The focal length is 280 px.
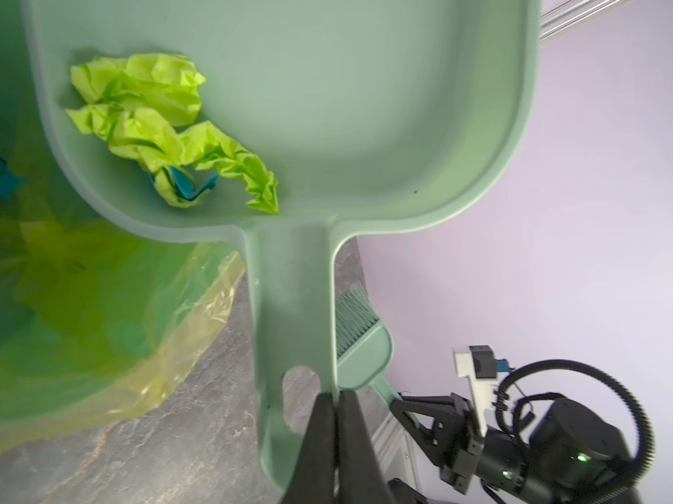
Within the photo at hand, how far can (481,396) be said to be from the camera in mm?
351

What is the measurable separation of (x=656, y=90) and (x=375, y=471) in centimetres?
78.9

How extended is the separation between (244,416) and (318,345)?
1.314 ft

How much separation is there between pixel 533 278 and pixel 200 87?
732mm

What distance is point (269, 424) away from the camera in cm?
9.5

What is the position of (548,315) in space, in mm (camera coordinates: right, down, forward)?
(465, 130, 637)

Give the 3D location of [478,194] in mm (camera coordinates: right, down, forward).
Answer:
(42, -16, 86)

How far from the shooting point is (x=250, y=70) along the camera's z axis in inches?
4.62

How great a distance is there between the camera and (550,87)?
59.2cm

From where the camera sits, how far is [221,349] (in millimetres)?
402

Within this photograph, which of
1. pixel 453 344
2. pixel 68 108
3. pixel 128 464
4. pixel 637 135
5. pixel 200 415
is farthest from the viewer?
pixel 453 344

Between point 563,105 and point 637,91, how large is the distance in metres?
0.105

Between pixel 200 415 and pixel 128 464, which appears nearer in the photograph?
pixel 128 464

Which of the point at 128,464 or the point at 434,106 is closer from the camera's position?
the point at 434,106

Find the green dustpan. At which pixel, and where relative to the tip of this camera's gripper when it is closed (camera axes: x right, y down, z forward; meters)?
(357, 109), offset (0.012, -0.105, 0.022)

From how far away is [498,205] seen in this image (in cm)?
66.3

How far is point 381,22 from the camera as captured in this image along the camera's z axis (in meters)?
0.109

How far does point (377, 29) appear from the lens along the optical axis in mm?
110
